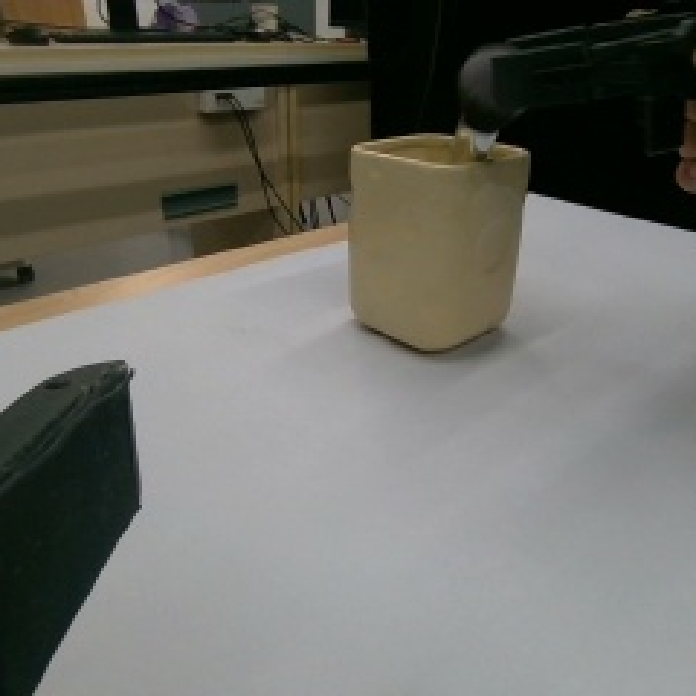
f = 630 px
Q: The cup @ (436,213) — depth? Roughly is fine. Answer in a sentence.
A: The camera is 32 centimeters from the cup @ (436,213).
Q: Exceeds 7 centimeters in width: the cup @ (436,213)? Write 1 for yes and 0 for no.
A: 1
